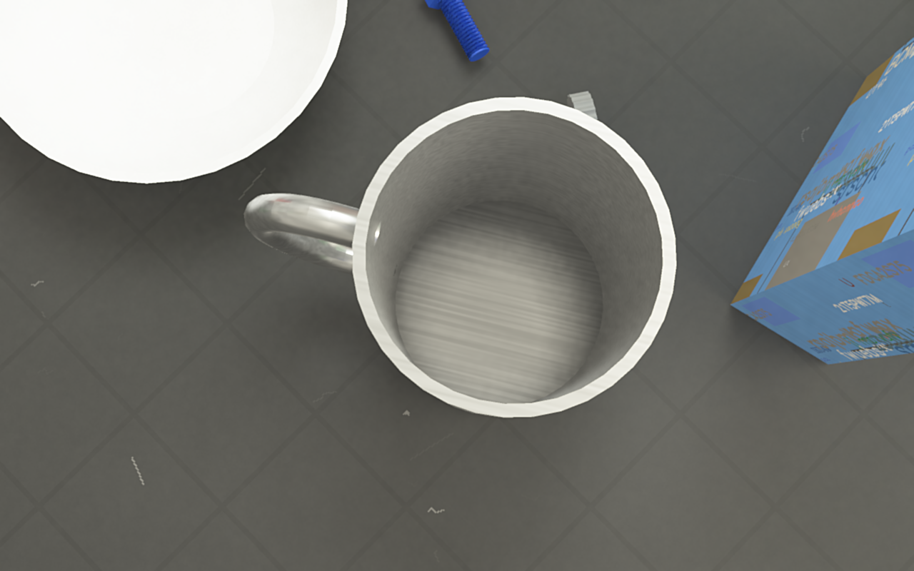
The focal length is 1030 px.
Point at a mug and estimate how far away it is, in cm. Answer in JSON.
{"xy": [498, 255], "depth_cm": 34.2}
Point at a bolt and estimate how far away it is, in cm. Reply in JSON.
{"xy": [462, 27], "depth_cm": 34.6}
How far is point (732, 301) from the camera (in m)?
0.343
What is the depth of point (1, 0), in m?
0.334
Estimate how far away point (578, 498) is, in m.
0.336
